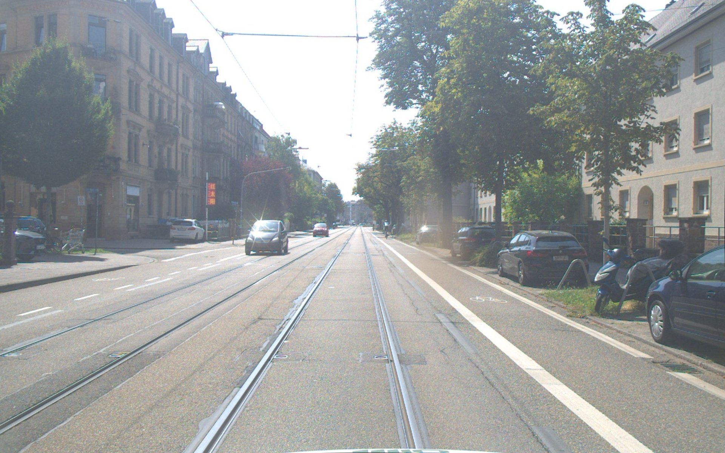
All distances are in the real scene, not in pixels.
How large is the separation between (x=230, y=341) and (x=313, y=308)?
3.18 meters

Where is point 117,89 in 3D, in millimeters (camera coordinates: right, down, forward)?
(-17177, -8673, 41677)

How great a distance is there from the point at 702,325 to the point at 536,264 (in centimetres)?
846

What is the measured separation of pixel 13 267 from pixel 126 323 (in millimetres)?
11009

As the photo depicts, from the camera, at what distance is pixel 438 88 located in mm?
23990

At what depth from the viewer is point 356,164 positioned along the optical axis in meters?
78.2

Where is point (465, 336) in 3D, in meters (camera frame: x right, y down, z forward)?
(1.36, 1.53, 8.58)

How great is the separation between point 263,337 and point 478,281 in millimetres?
10480

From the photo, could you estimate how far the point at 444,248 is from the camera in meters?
34.8

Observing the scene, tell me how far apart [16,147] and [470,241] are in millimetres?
19805

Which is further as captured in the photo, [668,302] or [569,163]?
[569,163]

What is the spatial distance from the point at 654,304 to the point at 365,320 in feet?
14.5

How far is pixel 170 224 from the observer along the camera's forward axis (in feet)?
163

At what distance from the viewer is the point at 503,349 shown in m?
7.72

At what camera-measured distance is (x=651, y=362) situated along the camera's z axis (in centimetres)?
751

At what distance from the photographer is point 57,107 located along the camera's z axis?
26314 millimetres

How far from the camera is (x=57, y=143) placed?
26057 millimetres

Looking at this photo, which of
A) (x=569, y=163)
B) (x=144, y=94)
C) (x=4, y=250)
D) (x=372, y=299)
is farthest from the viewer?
(x=144, y=94)

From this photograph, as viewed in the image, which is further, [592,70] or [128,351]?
[592,70]

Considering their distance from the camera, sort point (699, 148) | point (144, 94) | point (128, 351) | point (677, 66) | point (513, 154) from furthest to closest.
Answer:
1. point (144, 94)
2. point (699, 148)
3. point (513, 154)
4. point (677, 66)
5. point (128, 351)

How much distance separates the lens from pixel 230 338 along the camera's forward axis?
8.05 metres

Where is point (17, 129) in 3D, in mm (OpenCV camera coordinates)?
(-15406, -3905, 26772)

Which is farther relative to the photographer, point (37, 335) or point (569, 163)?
point (569, 163)
